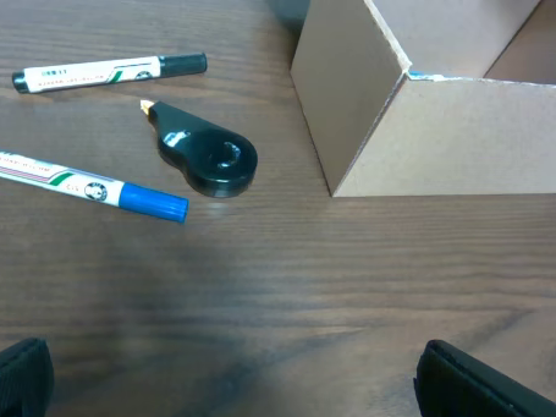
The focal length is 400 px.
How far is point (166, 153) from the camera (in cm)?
25.6
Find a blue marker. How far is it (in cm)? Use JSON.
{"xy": [55, 177], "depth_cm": 22.6}
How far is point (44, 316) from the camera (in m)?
0.197
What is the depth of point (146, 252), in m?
0.225
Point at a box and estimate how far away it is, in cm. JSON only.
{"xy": [457, 92], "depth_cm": 19.5}
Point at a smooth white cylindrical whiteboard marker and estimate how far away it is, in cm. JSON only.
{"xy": [37, 80], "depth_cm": 26.9}
